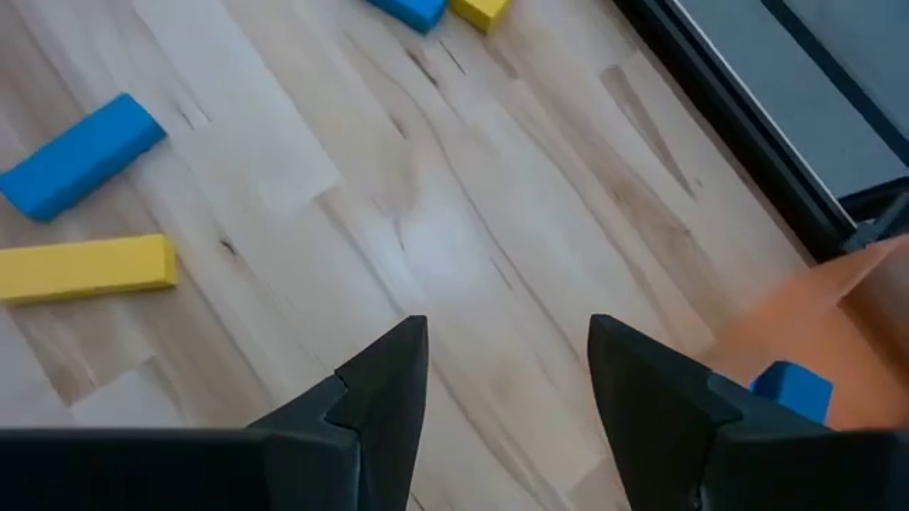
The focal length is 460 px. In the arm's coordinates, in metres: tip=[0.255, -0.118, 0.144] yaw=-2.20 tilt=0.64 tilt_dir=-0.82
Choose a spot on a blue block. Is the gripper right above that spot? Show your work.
Blue block: at (791, 386)
Where the gripper would land: (443, 362)
Error right in the image: about 0.184 m
Error up in the image: about -0.013 m
Image right, in the arm's axes = (cos(yaw), sin(yaw)) = (cos(-2.20), sin(-2.20)) = (-0.589, -0.808)
Image up, in the arm's axes = (-sin(yaw), cos(yaw)) = (0.808, -0.589)
Move = error right * image right + error up * image up = 0.184 * (-0.589, -0.808) + (-0.013) * (0.808, -0.589) = (-0.119, -0.141) m
New position = tip + move = (0.255, -0.118) + (-0.119, -0.141) = (0.136, -0.259) m
Distance to move = sqrt((-0.119)^2 + (-0.141)^2) = 0.185 m
Lined up (within 0.02 m)? 0.185 >= 0.02, so no
